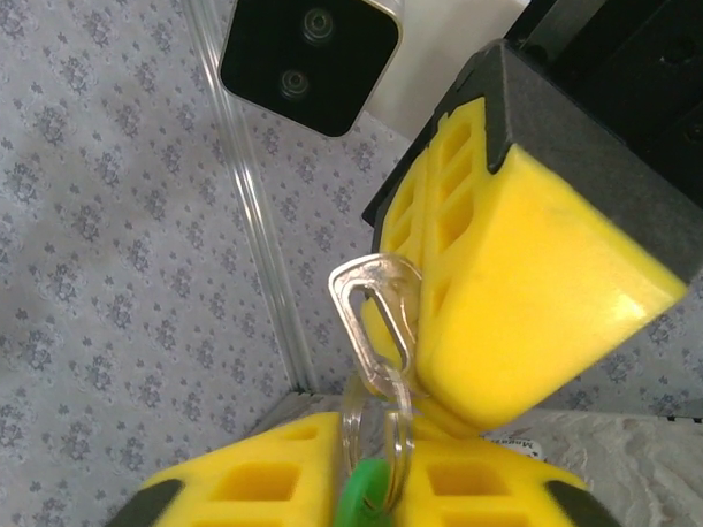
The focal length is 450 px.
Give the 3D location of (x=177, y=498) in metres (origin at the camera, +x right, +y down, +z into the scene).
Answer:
(-0.023, 0.031, 0.060)

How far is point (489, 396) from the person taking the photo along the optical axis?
6.6 centimetres

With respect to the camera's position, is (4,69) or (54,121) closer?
(4,69)

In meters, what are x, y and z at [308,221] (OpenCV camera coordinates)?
(-0.080, -0.079, 0.853)

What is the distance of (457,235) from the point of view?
0.265 ft

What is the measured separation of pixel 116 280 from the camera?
646 millimetres

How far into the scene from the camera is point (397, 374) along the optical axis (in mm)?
69

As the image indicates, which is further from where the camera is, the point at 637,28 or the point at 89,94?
the point at 89,94

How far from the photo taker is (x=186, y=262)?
29.75 inches

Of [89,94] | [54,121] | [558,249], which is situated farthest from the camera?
[89,94]

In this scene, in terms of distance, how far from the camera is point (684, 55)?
9.6cm

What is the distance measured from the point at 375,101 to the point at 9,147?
58.2 cm

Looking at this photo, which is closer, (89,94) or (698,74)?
(698,74)

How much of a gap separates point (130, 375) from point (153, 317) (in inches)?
3.60

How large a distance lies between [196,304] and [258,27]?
2.295 ft

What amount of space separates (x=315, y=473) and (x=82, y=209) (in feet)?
2.166

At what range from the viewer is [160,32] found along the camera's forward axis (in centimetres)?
74.2

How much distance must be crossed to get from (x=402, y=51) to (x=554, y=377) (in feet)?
0.344

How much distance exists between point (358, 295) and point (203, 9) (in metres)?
0.889

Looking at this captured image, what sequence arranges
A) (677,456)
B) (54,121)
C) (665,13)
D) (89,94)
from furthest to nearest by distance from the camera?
(89,94)
(54,121)
(677,456)
(665,13)

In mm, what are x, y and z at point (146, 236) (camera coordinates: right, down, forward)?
(-314, -41, 693)

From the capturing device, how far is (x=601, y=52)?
0.106m

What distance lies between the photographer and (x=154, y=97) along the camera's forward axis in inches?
28.57
